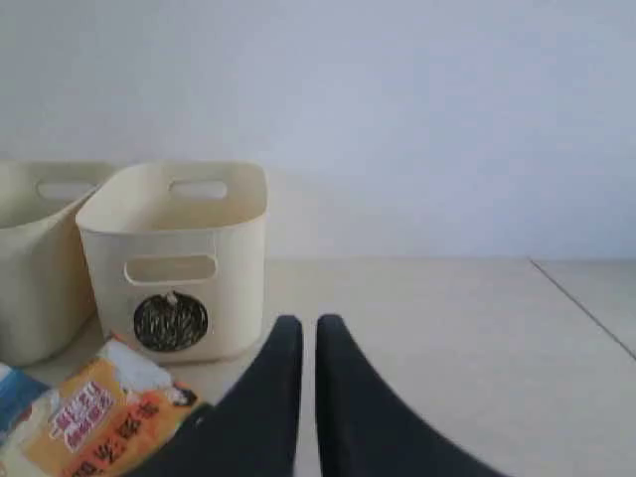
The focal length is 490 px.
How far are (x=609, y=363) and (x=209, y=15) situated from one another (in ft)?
1.872

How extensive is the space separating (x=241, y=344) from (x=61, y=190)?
34.9 centimetres

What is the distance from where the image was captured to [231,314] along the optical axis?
0.470m

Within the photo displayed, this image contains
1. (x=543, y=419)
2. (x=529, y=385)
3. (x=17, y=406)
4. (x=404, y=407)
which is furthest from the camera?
(x=529, y=385)

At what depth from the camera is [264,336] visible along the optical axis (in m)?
0.528

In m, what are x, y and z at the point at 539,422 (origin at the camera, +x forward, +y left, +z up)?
(0.414, -0.186, -0.172)

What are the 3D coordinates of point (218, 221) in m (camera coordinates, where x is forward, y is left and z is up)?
(0.664, 0.134, -0.004)

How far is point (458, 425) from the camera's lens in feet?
1.349

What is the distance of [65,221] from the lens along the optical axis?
467 mm

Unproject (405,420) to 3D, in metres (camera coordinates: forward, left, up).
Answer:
(0.074, -0.013, -0.031)

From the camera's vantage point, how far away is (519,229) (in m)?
0.690

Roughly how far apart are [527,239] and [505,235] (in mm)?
33

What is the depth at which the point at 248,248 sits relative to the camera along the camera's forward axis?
17.87 inches

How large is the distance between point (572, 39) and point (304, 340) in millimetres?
629

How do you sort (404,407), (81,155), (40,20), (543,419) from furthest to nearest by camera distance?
1. (81,155)
2. (40,20)
3. (543,419)
4. (404,407)

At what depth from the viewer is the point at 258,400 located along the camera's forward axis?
7.8cm

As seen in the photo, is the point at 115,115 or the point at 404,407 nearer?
the point at 404,407

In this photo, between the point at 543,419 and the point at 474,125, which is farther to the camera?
the point at 474,125

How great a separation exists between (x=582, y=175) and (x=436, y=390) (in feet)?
1.272

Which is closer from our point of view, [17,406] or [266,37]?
[17,406]

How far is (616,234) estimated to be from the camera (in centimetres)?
69.7

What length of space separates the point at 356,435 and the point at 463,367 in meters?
0.453

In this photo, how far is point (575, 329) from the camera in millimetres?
549
